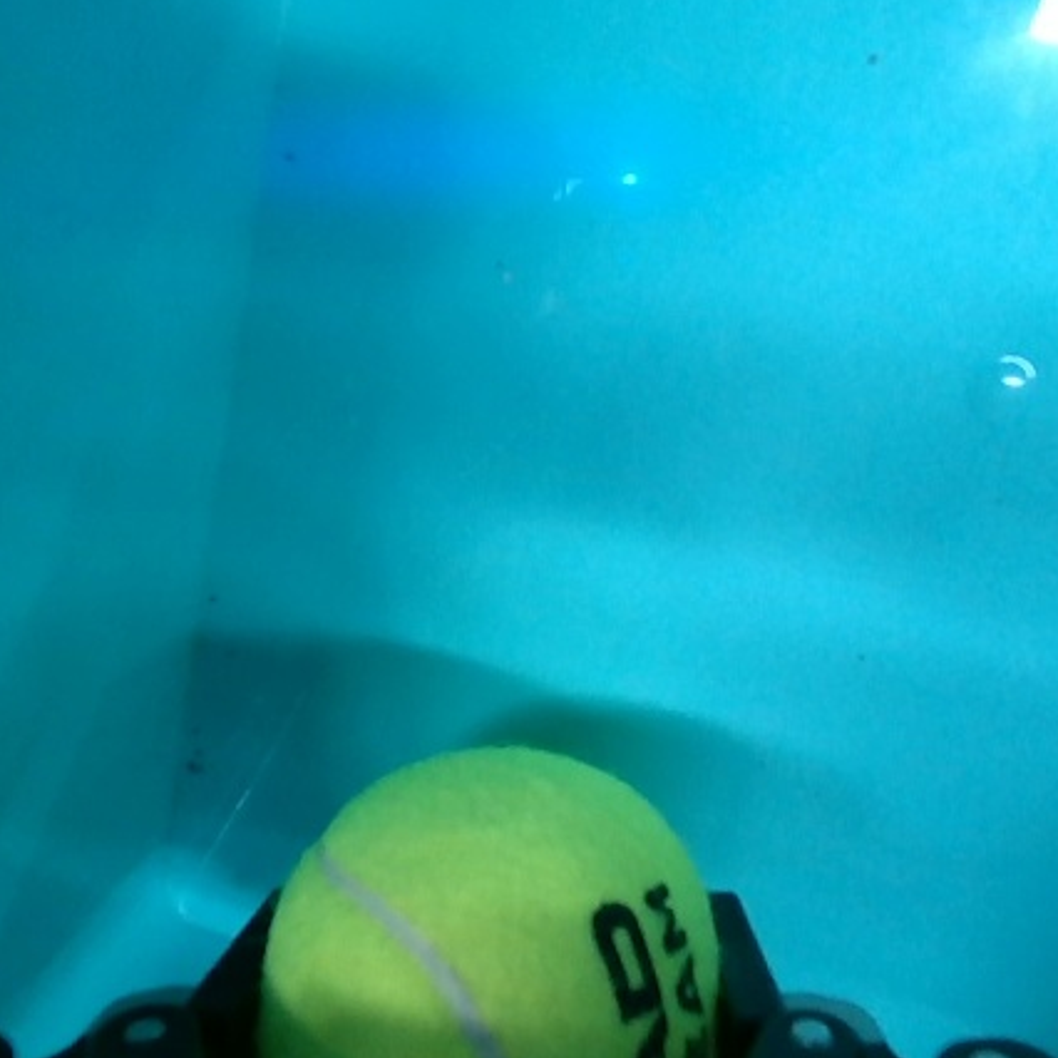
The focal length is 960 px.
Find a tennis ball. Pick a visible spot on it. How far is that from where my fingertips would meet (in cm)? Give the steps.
Where the fingertips would meet: at (511, 934), depth ~ 16.4 cm
Tennis ball: at (488, 992), depth ~ 11.2 cm
Ahead = object depth - fingertip depth = 11.2 - 16.4 = -5.2 cm
Right of the fingertips ~ 0.1 cm
Down from the fingertips ~ -1.2 cm
Straight-line distance = sqrt(ahead**2 + right**2 + down**2) = sqrt((-5.2)**2 + 0.1**2 + (-1.2)**2) = 5.3 cm
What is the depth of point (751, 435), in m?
0.143
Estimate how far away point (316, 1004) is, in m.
0.117
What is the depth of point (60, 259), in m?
0.100
